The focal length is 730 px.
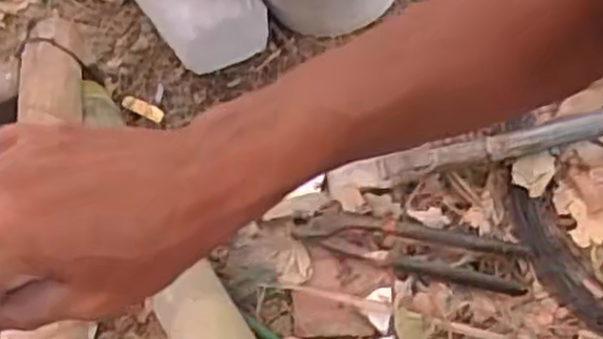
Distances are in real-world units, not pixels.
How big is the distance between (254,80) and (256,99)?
501 millimetres

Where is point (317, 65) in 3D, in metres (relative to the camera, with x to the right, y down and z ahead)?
(0.008, -0.051, 0.356)

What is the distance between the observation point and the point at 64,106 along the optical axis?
28.06 inches

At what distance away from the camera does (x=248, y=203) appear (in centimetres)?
32.8

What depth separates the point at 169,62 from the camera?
0.837 metres

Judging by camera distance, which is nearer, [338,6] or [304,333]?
[304,333]

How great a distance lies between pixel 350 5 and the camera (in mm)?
790

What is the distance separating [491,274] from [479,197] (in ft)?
0.242

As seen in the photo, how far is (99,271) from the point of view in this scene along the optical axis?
1.038 feet

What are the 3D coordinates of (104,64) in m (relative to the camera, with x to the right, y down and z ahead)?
(-0.232, -0.125, 0.865)

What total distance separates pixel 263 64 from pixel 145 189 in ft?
1.757

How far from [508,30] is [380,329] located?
1.206 ft

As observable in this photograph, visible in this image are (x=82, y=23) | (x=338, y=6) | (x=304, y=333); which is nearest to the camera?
(x=304, y=333)

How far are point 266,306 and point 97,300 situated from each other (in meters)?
0.356

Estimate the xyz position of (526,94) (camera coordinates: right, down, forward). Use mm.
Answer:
(116, -39, 369)

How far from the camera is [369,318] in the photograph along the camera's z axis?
2.147ft

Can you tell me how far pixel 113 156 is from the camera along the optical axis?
330mm

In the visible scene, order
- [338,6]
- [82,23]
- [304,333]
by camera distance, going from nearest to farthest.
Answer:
1. [304,333]
2. [338,6]
3. [82,23]

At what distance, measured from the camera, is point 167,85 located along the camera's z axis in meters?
0.825

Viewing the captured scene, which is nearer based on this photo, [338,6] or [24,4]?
[338,6]

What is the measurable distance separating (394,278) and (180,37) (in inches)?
14.03

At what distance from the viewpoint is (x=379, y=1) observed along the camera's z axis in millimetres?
802

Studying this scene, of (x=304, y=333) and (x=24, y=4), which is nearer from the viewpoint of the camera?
(x=304, y=333)
